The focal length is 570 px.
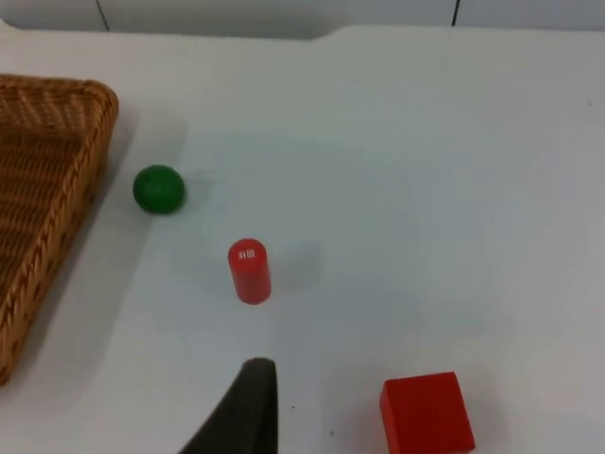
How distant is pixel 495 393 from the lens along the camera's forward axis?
0.428m

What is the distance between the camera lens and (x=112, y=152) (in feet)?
1.876

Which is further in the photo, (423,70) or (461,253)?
(423,70)

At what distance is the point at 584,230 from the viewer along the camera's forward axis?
50.1 cm

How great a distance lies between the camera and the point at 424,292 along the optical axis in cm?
47.4

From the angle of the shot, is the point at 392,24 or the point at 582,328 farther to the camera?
the point at 392,24

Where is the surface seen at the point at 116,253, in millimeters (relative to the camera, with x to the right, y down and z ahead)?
(-162, 9, 508)

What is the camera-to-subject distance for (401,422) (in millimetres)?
370

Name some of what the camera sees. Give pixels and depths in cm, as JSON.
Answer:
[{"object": "red cube", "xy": [427, 412], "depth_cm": 37.2}]

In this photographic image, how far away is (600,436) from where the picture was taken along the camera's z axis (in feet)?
1.340

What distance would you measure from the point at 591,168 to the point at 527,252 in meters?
0.116

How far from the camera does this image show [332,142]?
56.7 cm

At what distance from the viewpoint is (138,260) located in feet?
1.649

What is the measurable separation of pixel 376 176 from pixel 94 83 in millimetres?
273

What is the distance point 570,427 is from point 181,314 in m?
0.304

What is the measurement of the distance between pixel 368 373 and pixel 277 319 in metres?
0.084

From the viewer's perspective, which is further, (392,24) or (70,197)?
(392,24)

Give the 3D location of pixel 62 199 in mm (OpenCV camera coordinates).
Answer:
(-194, -36, 473)
